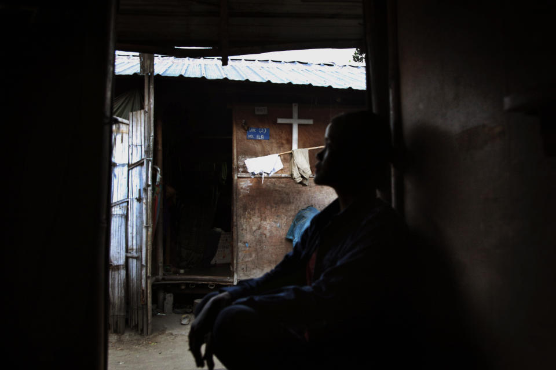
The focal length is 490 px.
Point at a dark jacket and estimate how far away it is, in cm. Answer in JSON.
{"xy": [336, 274], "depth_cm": 172.2}
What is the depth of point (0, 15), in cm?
173.4
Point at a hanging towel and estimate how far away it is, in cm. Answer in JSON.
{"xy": [264, 165], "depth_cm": 444.4}
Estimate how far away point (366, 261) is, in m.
1.717
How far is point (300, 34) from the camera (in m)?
2.531
